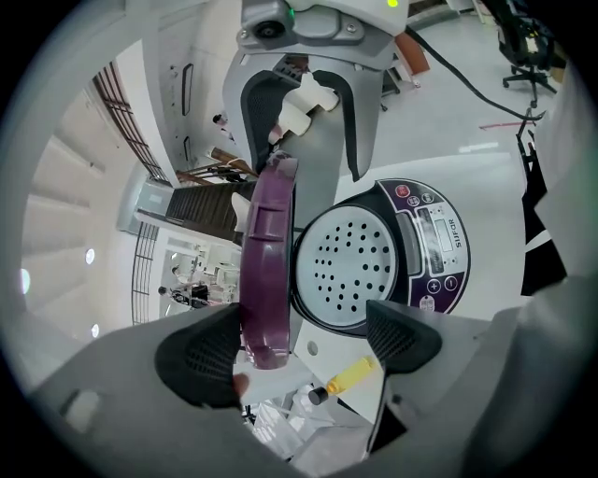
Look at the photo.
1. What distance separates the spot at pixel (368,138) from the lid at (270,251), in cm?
11.1 cm
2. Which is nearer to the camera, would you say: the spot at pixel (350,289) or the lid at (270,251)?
the lid at (270,251)
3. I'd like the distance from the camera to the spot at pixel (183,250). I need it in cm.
337.2 cm from the camera.
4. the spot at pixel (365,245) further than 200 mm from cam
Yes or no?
yes
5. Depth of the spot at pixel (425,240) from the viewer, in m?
Around 0.133 m.
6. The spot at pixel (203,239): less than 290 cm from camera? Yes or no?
yes
